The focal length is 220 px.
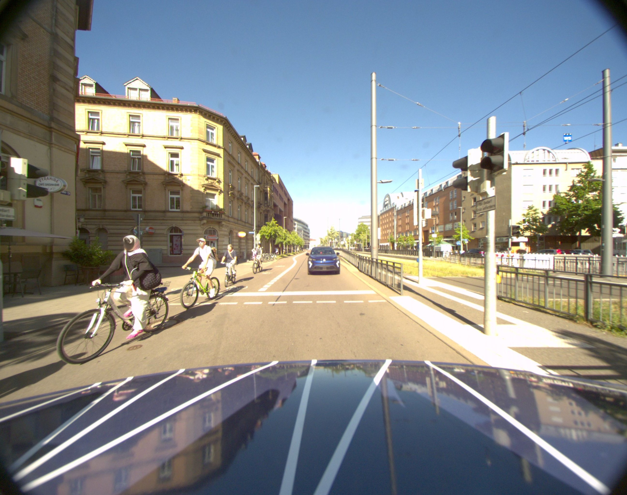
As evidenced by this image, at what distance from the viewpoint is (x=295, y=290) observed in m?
8.54

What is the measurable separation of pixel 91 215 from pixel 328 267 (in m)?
24.5

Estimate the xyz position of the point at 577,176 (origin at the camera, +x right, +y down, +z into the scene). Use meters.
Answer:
(40.54, -11.32, 34.02)

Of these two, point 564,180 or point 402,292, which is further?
point 564,180

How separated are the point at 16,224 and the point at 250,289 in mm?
8321

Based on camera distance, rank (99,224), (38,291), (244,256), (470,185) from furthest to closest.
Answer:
(244,256), (99,224), (38,291), (470,185)

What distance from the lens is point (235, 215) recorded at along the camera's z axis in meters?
28.0

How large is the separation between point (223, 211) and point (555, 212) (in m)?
50.5

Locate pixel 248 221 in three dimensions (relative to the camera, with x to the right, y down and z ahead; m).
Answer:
(-9.97, -4.32, 33.29)

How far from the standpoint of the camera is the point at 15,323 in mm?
4920

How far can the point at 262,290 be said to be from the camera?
862 centimetres

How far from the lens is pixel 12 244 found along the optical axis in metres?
7.69

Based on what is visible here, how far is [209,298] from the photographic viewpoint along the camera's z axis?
6.35 metres

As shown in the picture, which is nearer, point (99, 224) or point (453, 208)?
point (99, 224)

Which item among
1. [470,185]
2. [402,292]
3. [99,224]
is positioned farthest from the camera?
[99,224]

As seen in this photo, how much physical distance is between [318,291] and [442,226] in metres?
63.4

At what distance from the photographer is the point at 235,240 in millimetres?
27974

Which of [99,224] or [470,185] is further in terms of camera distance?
[99,224]

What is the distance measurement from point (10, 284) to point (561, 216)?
60891 millimetres

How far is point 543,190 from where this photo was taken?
39104 mm

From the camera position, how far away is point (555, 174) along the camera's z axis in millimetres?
38270

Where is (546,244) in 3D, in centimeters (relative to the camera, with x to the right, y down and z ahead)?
(4125, -101, 3921)

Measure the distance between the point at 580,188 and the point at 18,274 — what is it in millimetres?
56399
